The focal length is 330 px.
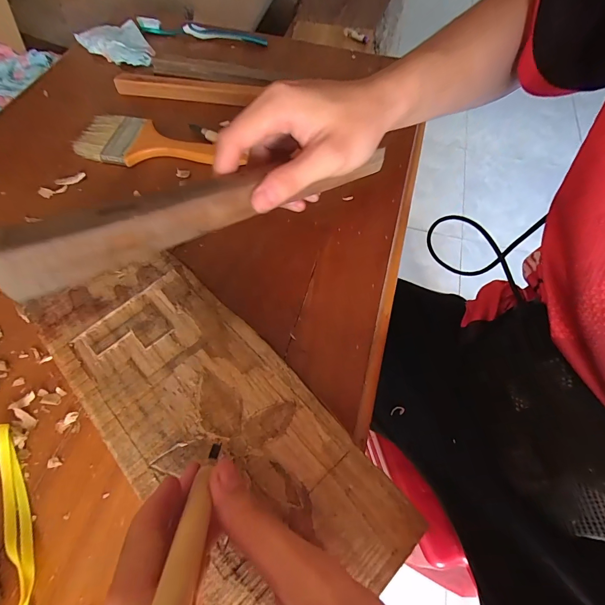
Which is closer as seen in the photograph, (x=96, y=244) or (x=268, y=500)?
(x=96, y=244)

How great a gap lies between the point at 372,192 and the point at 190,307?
8.97 inches

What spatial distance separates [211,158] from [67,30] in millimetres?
831

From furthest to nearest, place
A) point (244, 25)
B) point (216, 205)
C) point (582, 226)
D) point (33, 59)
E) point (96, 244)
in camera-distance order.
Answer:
point (244, 25) > point (33, 59) > point (582, 226) > point (216, 205) > point (96, 244)

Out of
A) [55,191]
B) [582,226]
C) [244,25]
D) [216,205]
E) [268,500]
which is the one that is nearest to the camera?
[268,500]

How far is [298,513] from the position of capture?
0.187 meters

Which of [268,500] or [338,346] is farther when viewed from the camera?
[338,346]

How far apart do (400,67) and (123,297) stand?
0.897 feet

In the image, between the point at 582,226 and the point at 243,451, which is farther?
the point at 582,226

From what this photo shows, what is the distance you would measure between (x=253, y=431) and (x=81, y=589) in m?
0.140

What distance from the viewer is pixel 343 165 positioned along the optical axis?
233mm

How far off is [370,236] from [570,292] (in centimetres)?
16.5

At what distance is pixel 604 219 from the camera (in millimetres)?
219

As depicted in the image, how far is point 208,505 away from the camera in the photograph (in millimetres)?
139

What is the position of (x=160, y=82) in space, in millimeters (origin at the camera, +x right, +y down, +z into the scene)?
(-176, -273, 411)

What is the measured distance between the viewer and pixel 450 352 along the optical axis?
0.366 meters

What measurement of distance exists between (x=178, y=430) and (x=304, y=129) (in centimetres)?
21.2

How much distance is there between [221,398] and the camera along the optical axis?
0.216 meters

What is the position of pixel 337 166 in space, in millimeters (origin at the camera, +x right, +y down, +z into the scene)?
(24, -94, 230)

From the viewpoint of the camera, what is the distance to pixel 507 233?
124.8 cm

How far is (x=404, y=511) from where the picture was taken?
18.7 cm

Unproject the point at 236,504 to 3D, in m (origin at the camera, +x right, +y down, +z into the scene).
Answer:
(-0.028, 0.087, 0.142)

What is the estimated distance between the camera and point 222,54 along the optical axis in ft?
1.585
